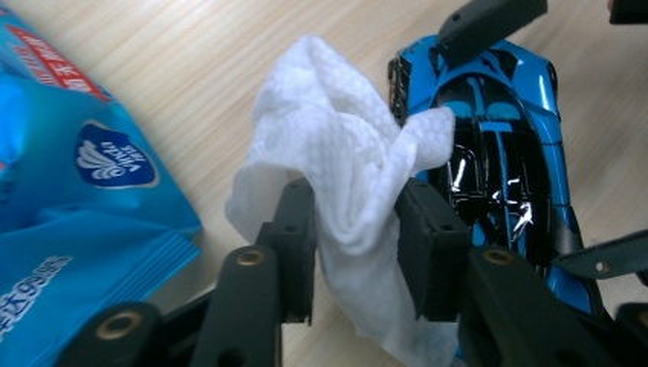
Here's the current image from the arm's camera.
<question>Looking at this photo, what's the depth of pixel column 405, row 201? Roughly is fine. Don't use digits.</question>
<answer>nine centimetres</answer>
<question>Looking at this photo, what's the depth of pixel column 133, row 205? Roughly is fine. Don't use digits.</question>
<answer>eleven centimetres</answer>
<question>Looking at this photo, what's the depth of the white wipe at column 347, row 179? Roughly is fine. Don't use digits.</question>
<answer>nine centimetres</answer>
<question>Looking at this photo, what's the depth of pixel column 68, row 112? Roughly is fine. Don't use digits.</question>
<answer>twelve centimetres</answer>
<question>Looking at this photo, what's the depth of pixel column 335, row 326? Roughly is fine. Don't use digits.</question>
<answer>thirteen centimetres</answer>
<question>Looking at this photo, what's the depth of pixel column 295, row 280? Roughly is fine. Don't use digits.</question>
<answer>seven centimetres</answer>
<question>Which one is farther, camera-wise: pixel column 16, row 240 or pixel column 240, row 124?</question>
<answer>pixel column 240, row 124</answer>
